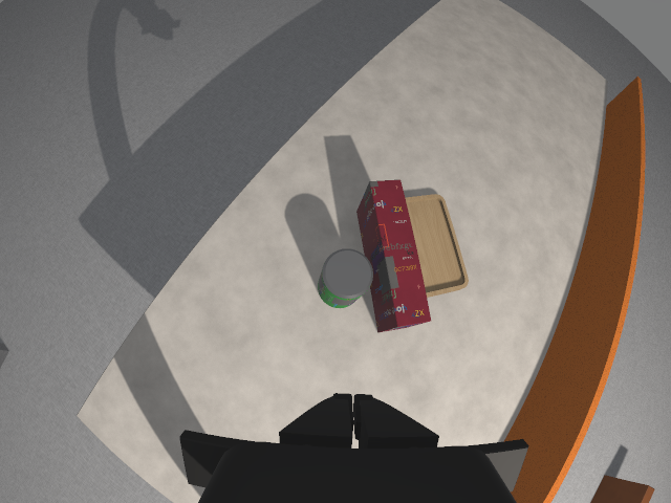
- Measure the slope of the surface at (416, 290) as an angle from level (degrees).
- about 0 degrees
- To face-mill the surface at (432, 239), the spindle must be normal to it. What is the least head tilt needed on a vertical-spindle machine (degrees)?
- about 0 degrees
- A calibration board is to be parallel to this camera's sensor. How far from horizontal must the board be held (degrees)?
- about 18 degrees
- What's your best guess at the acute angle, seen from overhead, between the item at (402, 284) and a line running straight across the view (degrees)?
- about 81 degrees
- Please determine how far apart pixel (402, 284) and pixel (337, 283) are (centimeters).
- about 9.2 cm
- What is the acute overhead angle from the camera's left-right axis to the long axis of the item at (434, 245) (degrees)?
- about 78 degrees
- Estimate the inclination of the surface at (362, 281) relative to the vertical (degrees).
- about 89 degrees
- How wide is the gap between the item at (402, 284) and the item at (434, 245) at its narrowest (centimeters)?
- about 1.8 cm
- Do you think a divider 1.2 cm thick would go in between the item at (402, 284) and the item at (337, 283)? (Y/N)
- Y
